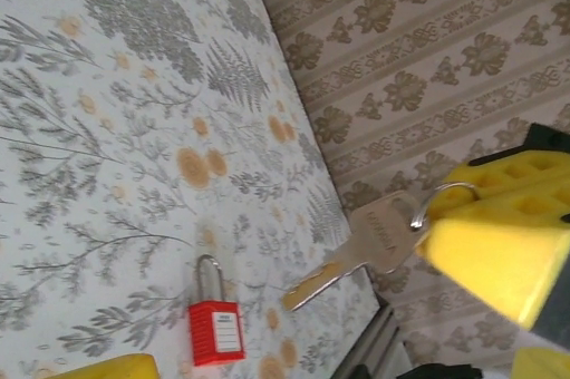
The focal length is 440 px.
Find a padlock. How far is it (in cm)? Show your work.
Position in the image: (215, 321)
Edges: (189, 311), (238, 306)
Span in pixels = sqrt((238 - 189)^2 + (311 - 306)^2) = 49 px
Physical span: about 3.9 cm
Depth = focal length * physical span / span in pixels = 440 * 3.9 / 49 = 35.0 cm
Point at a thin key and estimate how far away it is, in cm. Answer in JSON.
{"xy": [382, 241], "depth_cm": 13.7}
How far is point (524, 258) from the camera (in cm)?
11.5
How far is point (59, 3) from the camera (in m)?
0.318
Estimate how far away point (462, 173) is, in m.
0.148
